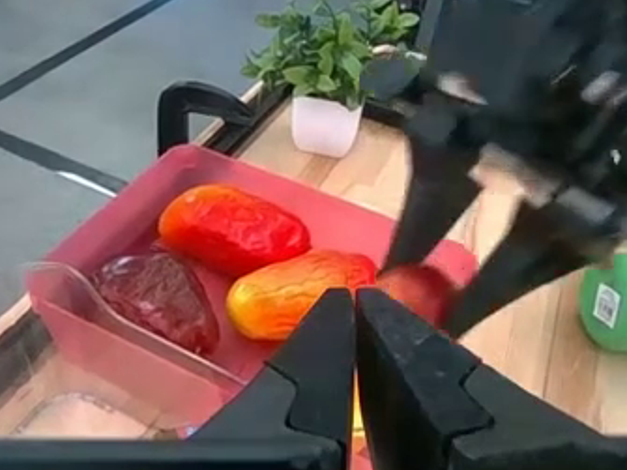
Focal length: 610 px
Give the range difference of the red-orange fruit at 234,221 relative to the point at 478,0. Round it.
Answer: about 24 cm
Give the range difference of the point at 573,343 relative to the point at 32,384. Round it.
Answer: about 8 cm
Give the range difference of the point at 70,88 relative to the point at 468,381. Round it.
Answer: about 214 cm
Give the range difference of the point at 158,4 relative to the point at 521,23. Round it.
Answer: about 260 cm
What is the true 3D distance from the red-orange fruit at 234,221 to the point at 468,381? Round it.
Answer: about 39 cm
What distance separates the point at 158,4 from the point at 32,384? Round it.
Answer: about 274 cm
